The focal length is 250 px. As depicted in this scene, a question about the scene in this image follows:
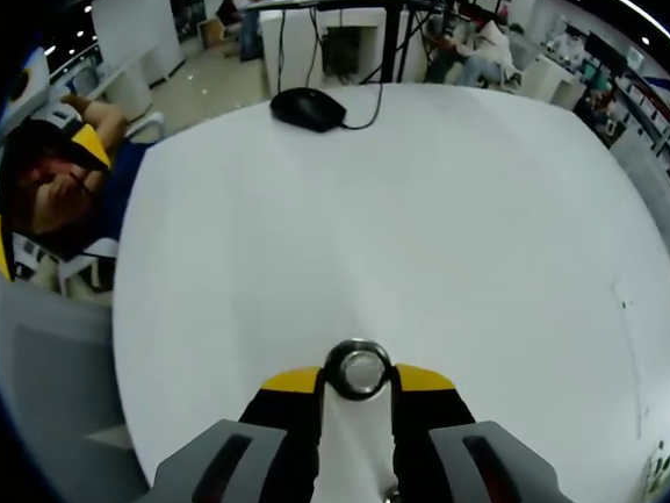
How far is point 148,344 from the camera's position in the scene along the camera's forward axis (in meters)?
0.160

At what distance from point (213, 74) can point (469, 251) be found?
11.764 feet

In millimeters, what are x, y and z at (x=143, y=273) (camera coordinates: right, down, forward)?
(-194, 21, 193)

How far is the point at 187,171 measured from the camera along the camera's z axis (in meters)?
0.256

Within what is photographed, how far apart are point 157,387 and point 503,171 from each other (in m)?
0.430

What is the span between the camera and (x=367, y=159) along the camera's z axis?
0.247m

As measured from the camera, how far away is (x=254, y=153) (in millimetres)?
259

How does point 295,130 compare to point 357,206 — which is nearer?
point 357,206

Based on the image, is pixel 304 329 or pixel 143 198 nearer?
pixel 304 329

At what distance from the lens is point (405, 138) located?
0.265 metres

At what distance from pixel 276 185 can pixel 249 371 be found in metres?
0.170

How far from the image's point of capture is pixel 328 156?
0.251 meters

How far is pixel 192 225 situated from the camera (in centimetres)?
21.5

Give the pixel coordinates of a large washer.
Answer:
(357, 368)

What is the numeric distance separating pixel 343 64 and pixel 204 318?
2425mm

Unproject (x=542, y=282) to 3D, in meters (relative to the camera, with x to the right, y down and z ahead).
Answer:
(0.199, 0.029, 0.173)

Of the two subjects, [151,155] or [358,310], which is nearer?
[358,310]

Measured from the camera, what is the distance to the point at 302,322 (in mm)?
170
